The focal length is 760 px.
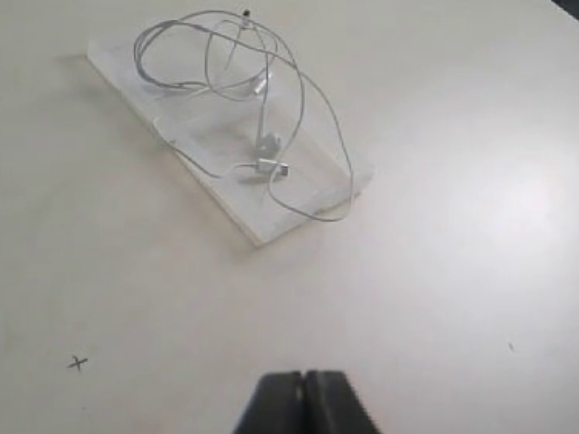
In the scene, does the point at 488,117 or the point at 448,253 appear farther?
the point at 488,117

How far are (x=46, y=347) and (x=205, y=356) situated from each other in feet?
0.256

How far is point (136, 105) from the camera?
48.9 cm

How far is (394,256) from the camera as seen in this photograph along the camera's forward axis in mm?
491

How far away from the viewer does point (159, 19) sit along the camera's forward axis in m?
0.562

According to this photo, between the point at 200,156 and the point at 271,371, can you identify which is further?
the point at 200,156

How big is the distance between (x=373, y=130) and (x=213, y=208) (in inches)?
6.66

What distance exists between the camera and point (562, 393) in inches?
18.41

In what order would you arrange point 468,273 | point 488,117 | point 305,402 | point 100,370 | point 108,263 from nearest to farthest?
point 305,402
point 100,370
point 108,263
point 468,273
point 488,117

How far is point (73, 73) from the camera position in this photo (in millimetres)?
491

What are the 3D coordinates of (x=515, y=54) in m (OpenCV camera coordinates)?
(0.219, -0.157, 0.738)

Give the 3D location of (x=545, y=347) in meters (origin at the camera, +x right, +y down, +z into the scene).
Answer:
(0.165, 0.084, 0.489)

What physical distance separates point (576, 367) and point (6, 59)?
40.9cm

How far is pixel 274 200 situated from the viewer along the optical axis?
18.83 inches

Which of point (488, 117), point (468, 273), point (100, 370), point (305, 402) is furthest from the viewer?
point (488, 117)

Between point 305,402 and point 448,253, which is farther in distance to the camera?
point 448,253

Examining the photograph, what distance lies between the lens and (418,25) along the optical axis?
2.309ft

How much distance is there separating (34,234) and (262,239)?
5.04 inches

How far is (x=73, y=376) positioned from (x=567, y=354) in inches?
12.32

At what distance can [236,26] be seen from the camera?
590 millimetres

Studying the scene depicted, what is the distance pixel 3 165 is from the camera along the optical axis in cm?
42.1

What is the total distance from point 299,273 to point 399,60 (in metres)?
0.276

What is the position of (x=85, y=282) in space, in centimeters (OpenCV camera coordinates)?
(-10.5, 3.4, 39.2)
